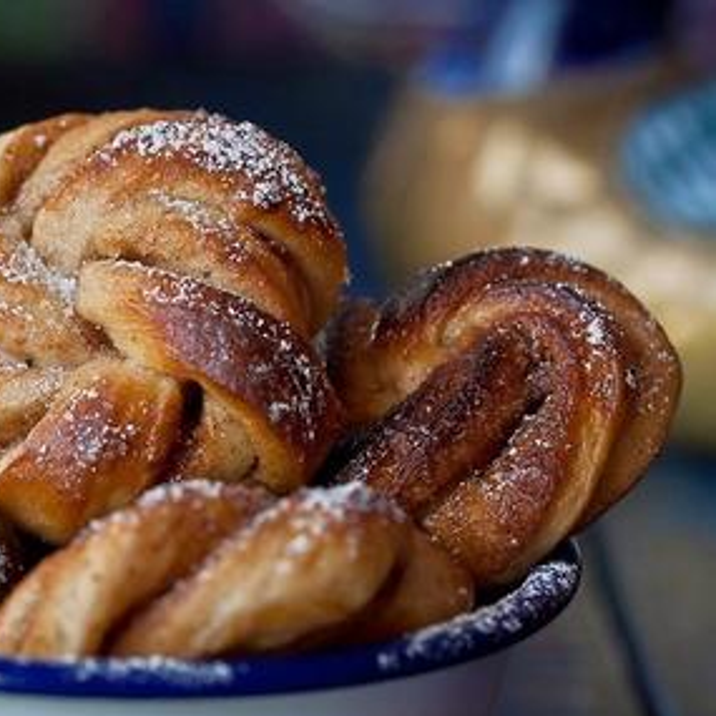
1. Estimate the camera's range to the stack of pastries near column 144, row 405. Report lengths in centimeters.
The camera is 50 centimeters from the stack of pastries near column 144, row 405.
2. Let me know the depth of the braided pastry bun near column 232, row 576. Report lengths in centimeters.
About 47 centimeters from the camera.
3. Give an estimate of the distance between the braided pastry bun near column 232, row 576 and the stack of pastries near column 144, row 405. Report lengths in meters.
Straight line: 0.05 meters.
